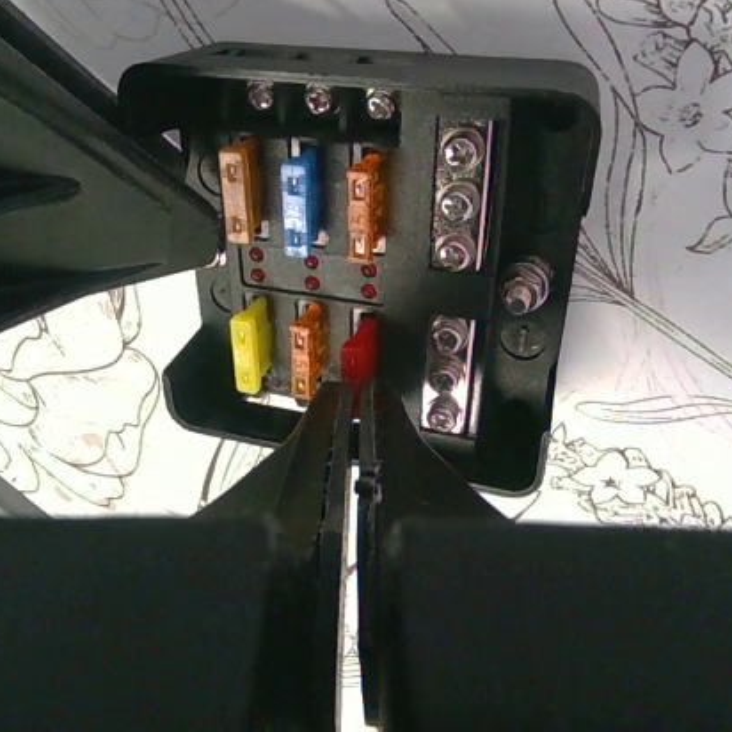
> Range to the red fuse at (x=359, y=352)?
14.3 centimeters
